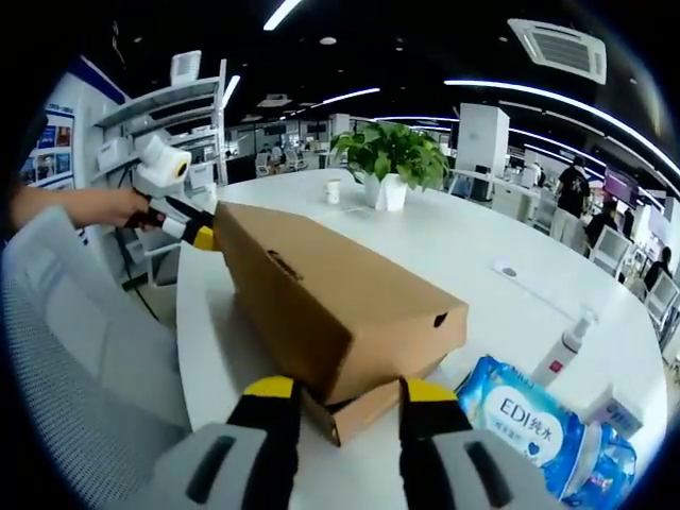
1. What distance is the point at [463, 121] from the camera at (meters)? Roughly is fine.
3.83 meters
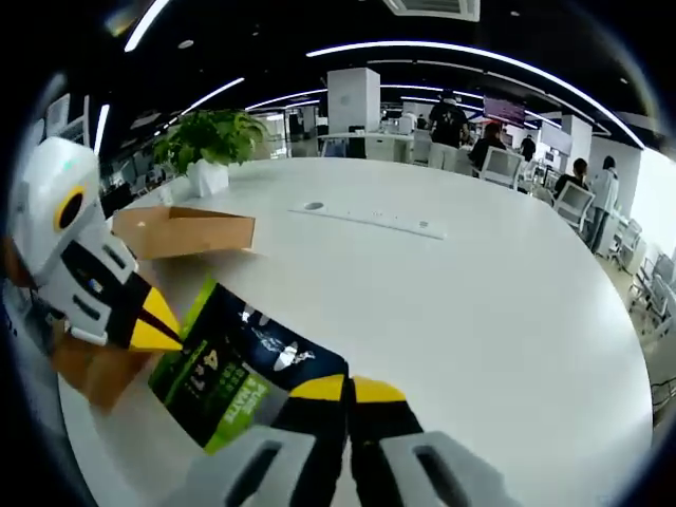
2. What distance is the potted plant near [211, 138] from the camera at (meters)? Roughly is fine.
0.47 meters
